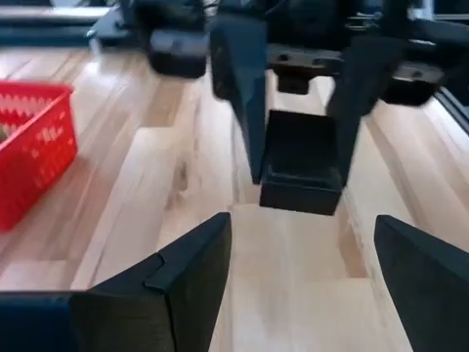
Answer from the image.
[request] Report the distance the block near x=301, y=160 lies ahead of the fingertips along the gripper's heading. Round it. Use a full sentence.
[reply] Looking down the gripper's axis, the fingertips are behind the block near x=301, y=160 by 4 cm.
